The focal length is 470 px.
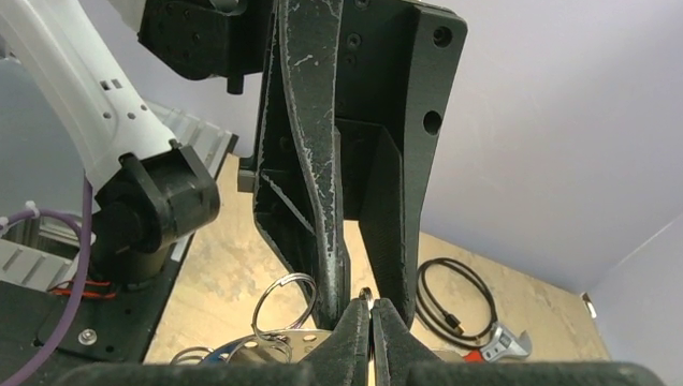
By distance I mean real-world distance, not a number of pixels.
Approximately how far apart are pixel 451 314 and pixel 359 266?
0.151m

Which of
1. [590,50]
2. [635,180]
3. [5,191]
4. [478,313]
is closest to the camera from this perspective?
[5,191]

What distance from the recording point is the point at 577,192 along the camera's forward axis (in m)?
0.754

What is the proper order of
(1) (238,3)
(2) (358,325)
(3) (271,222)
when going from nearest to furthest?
1. (2) (358,325)
2. (3) (271,222)
3. (1) (238,3)

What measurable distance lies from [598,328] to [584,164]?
0.335m

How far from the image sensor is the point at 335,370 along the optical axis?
0.260 ft

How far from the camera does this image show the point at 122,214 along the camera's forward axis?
14.81 inches

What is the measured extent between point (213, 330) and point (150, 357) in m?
0.065

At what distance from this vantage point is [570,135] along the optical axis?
2.264 feet

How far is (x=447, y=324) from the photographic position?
0.629 meters

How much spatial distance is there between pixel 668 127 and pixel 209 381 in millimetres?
829

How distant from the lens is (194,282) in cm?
50.5

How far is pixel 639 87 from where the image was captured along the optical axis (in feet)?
2.104

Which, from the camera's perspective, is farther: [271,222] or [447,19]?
[271,222]

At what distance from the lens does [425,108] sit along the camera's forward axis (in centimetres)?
17.7

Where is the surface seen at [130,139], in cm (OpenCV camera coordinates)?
(-16.6, -4.2, 38.2)

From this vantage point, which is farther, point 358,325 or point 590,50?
point 590,50

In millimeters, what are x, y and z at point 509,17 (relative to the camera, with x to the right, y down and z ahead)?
(218, -227, 593)

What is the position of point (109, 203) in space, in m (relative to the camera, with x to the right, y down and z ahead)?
(-0.184, 0.008, 0.385)

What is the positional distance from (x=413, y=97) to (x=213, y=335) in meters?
0.376

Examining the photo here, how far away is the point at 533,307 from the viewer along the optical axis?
0.764m

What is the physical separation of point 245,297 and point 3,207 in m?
0.243

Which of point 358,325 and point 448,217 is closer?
point 358,325
